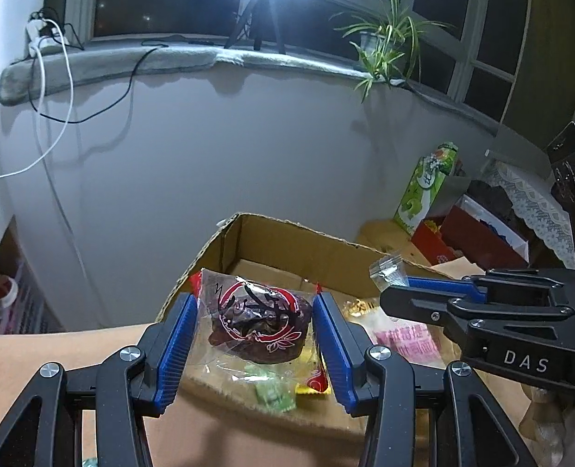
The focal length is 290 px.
What distance is the spot at x=311, y=451 from the camera at in cm? Use a full sentence.

In camera coordinates, the spot at x=311, y=451 has a depth of 17.0 centimeters.

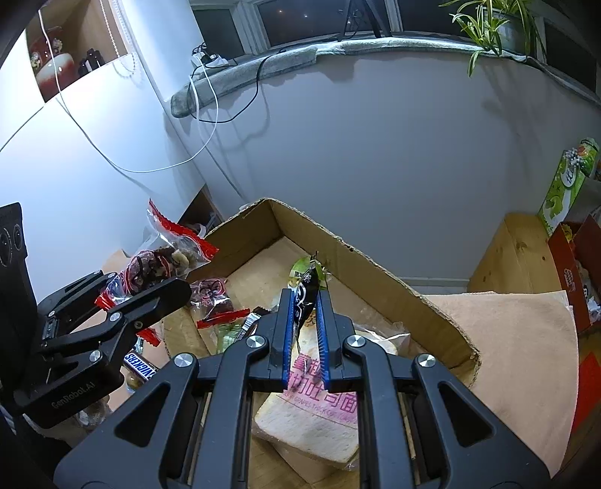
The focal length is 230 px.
What distance is the spot at x=118, y=187 from the camera at in cm? Use a full sentence.

In camera coordinates, the spot at x=118, y=187 has a depth of 42.1 centimeters.

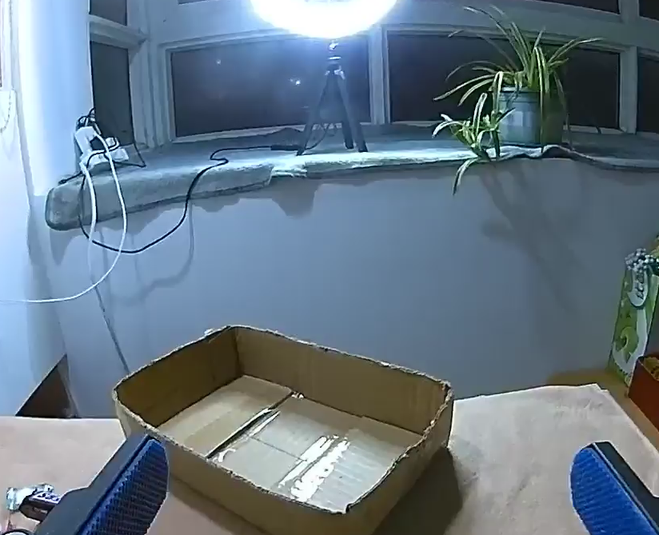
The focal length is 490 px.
What distance is the spot at x=282, y=39 from the camera at in cm? Use a full sentence.

In camera coordinates, the spot at x=282, y=39 has a depth of 143.7 centimeters.

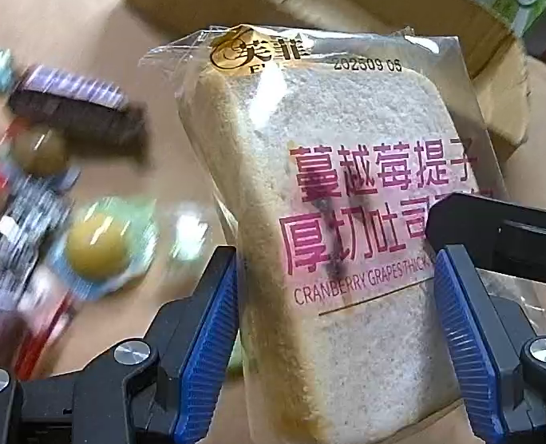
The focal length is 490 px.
What distance is the spot at x=486, y=85 from the camera at in cm? Use a full sentence.

In camera coordinates, the spot at x=486, y=85 has a depth of 35.0 centimeters.

